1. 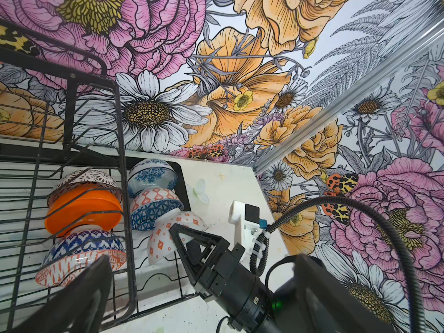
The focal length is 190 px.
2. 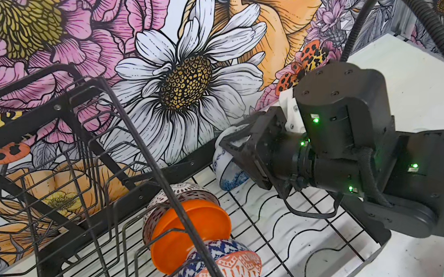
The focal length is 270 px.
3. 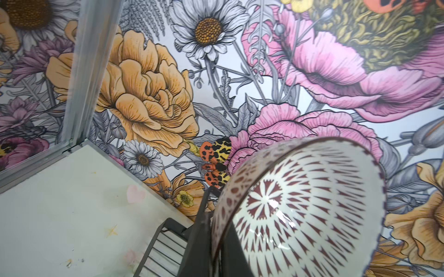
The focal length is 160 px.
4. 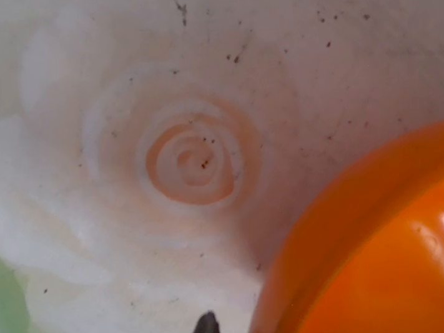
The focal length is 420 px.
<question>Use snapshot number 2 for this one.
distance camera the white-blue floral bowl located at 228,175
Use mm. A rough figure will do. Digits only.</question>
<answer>467</answer>
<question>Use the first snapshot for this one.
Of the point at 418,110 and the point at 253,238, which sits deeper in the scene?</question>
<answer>point at 418,110</answer>
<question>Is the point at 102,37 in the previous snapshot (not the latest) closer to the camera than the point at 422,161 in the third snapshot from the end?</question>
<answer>no</answer>
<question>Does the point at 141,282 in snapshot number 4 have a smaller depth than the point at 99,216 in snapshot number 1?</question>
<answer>yes</answer>
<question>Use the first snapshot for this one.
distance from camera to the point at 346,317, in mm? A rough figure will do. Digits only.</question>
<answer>72</answer>
